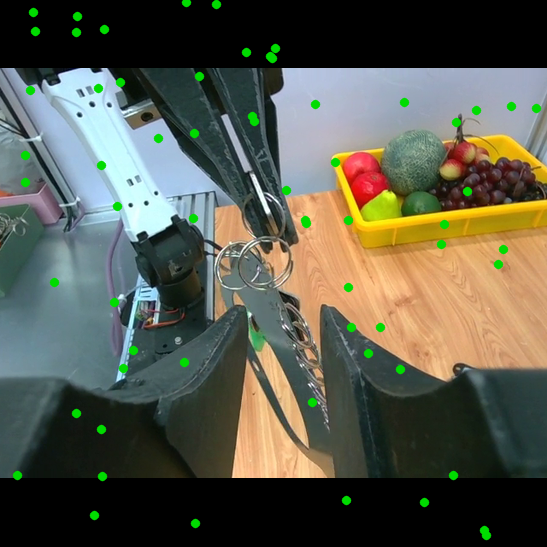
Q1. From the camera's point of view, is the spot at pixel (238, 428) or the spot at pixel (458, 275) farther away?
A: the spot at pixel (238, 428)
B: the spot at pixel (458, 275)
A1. B

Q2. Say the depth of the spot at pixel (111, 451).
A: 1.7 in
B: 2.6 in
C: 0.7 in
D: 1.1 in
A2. A

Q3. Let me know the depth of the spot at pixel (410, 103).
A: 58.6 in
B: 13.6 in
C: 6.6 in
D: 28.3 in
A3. D

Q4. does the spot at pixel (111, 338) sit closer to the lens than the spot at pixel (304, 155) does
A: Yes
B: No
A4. A

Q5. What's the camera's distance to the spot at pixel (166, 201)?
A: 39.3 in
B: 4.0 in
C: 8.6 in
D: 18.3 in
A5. D

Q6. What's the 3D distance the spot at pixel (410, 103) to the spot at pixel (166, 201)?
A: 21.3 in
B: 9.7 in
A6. A

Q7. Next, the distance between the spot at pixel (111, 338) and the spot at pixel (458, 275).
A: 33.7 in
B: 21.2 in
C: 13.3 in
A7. B

